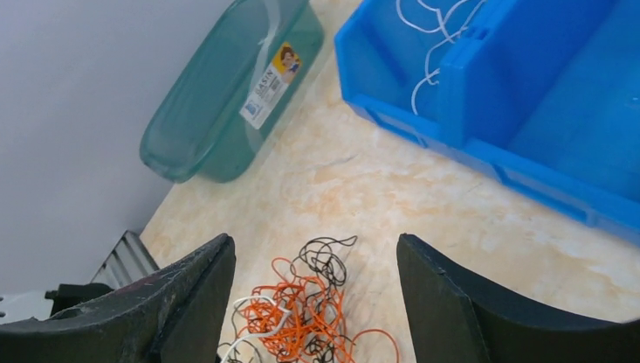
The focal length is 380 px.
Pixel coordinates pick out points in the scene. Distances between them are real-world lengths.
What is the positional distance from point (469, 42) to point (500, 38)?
0.023 meters

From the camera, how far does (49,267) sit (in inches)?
25.61

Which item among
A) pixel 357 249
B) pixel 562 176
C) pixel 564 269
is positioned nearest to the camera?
pixel 562 176

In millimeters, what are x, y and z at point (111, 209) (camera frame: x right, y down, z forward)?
(-376, 50, 685)

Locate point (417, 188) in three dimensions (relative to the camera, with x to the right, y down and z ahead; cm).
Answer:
(9.7, 0.7, 37.2)

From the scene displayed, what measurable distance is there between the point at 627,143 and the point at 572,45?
0.102 m

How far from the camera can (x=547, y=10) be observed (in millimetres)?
286

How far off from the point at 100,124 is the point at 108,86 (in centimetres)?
6.5

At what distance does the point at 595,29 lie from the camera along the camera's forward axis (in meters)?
0.331

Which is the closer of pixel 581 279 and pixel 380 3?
pixel 581 279

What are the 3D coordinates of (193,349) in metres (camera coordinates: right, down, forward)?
(-0.034, 0.045, 0.101)

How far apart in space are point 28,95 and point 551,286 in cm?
70.3

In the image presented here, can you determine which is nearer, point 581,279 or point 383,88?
point 581,279

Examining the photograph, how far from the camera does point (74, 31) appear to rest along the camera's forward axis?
22.82 inches

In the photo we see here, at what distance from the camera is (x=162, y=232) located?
0.633 m

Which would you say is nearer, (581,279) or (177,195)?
(581,279)

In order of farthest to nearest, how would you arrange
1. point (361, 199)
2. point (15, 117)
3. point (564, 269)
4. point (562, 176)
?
point (15, 117), point (361, 199), point (564, 269), point (562, 176)

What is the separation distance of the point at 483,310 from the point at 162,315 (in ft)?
0.221

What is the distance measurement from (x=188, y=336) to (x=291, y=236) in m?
0.351

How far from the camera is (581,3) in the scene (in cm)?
30.6

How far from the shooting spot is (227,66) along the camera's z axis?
709mm

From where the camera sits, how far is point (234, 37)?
709 millimetres

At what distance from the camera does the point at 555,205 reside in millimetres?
265
